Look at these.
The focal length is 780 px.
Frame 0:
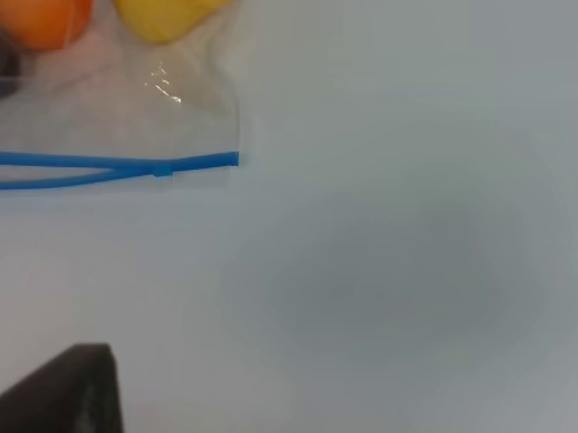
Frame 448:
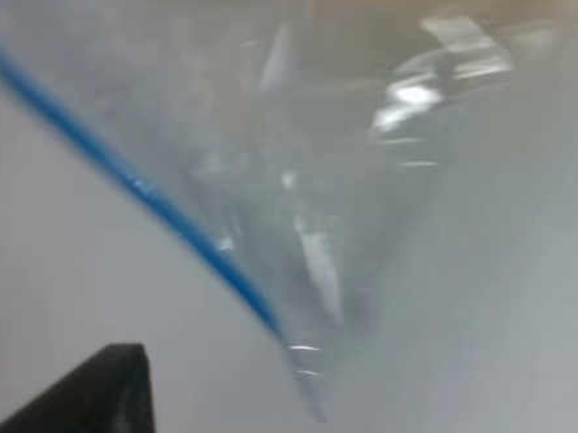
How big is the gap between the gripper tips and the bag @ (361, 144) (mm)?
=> 186 mm from the fingertips.
